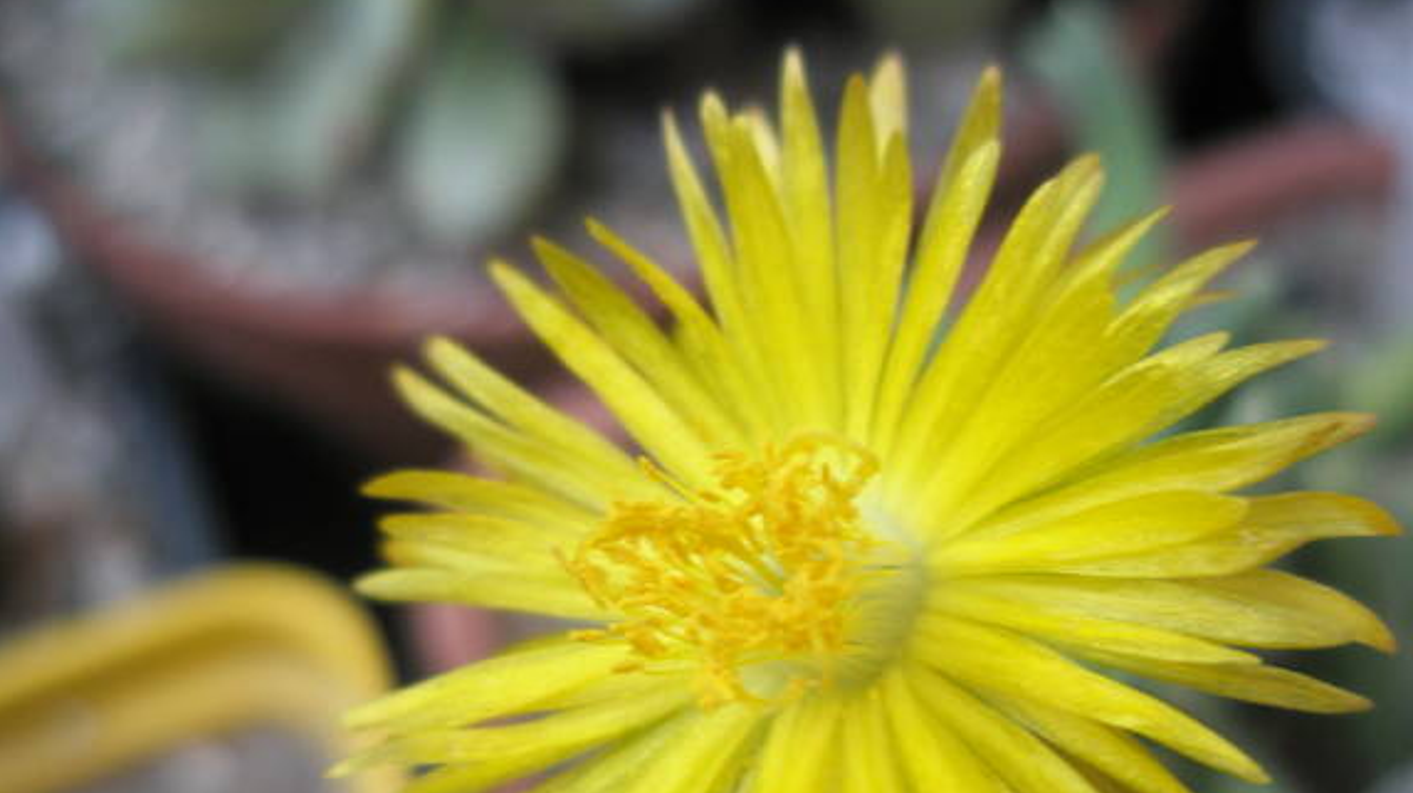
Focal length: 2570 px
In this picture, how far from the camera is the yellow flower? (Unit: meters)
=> 0.10 metres.
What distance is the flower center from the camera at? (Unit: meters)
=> 0.11 metres.
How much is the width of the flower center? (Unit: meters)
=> 0.01 metres.
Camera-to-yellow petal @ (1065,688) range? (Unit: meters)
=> 0.09 metres.
